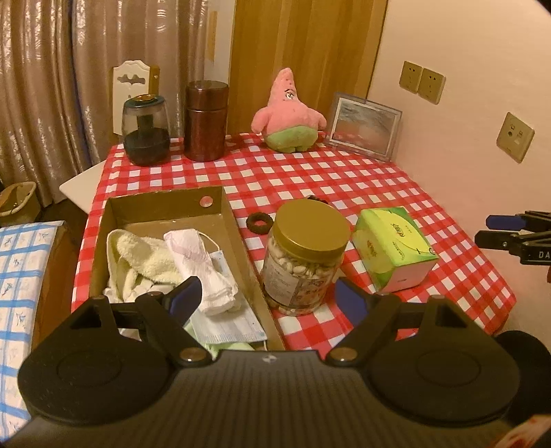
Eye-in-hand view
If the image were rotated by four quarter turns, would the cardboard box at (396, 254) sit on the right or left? Right.
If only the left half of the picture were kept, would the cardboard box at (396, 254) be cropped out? Yes.
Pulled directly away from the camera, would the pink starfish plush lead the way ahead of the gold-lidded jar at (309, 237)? Yes.
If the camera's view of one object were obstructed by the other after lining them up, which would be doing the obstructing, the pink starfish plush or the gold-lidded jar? The gold-lidded jar.
